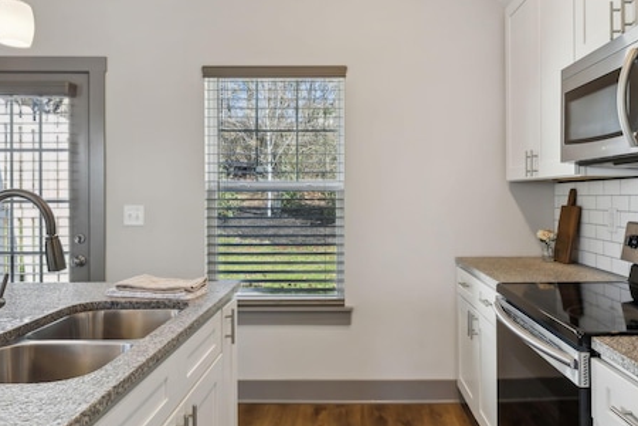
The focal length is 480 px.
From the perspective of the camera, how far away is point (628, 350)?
3.66ft

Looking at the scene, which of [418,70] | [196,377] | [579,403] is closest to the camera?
[579,403]

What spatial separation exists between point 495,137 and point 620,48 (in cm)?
137

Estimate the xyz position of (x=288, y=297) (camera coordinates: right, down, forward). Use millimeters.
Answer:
(-178, 511, 2950)

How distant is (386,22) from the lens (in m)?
2.86

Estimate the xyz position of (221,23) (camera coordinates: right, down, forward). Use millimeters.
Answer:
(-590, -1163, 2950)

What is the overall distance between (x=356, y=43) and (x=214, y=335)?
192 cm

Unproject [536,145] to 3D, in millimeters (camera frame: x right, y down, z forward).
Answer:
(1121, -347, 2360)

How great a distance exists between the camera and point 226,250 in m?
3.00

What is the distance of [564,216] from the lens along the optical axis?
2.60 meters

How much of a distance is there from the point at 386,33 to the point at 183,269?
1.90 metres

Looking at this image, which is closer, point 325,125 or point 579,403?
point 579,403

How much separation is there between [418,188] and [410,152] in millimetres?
224

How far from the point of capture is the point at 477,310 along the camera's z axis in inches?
94.6

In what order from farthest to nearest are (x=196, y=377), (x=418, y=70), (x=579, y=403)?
1. (x=418, y=70)
2. (x=196, y=377)
3. (x=579, y=403)

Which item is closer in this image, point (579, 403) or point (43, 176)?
point (579, 403)

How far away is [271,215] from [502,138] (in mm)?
1500

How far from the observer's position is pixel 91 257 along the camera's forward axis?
3059mm

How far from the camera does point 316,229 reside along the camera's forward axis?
9.67 feet

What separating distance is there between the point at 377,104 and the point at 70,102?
6.19 feet

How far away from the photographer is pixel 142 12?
2.99 meters

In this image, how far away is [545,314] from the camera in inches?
58.0

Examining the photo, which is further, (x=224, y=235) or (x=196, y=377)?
(x=224, y=235)
